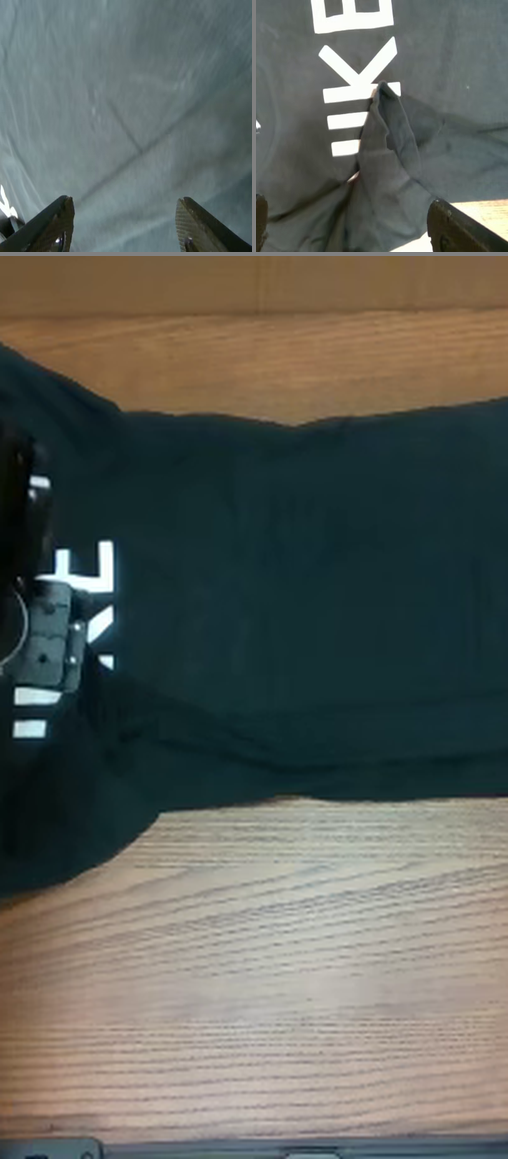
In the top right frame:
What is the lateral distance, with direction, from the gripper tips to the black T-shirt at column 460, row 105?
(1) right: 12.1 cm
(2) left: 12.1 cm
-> 1
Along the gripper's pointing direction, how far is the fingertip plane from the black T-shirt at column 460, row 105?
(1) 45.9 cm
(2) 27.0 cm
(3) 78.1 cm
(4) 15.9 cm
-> 4
